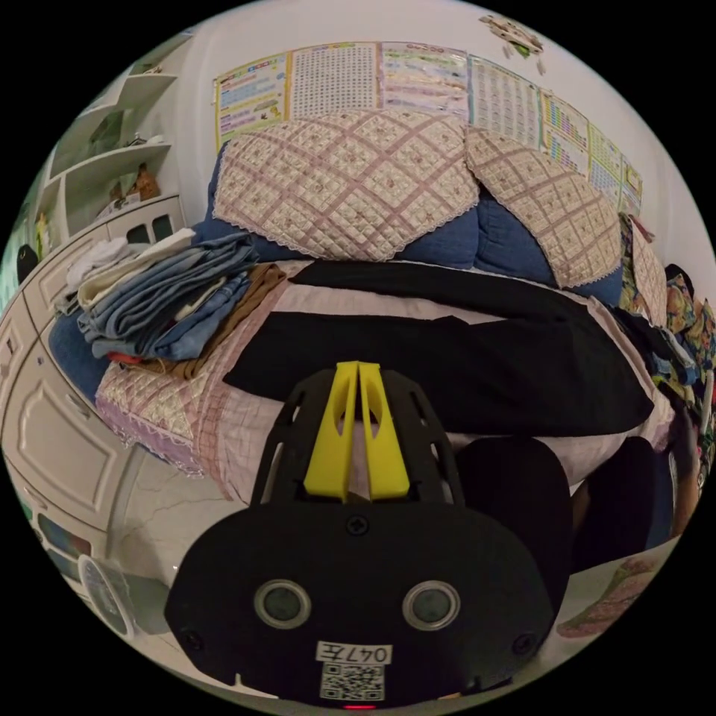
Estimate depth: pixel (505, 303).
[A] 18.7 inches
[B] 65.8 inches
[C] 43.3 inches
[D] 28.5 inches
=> [A] 18.7 inches
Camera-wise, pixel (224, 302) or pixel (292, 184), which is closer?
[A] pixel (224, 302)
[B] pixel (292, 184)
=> [A] pixel (224, 302)
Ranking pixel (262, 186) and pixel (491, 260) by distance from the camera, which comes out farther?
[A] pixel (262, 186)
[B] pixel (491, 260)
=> [B] pixel (491, 260)
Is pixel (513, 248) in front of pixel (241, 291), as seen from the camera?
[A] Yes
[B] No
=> [B] No
